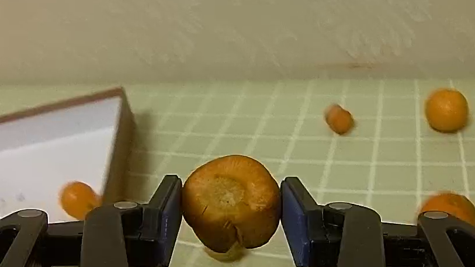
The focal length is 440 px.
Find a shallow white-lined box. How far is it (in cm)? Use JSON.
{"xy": [29, 153], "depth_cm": 45.0}
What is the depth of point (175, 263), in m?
0.285
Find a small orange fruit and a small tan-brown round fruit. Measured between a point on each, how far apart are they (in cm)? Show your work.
Small orange fruit: pixel (464, 207), depth ≈ 23.3 cm
Small tan-brown round fruit: pixel (231, 201), depth ≈ 12.8 cm
Difference across the image ≈ 14.7 cm
Depth difference = 23.3 - 12.8 = 10.5 cm
Distance = √(difference across the image² + depth difference²) = √(14.7² + 10.5²) = 18.1 cm
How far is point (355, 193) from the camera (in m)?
0.314
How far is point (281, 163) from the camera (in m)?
0.366
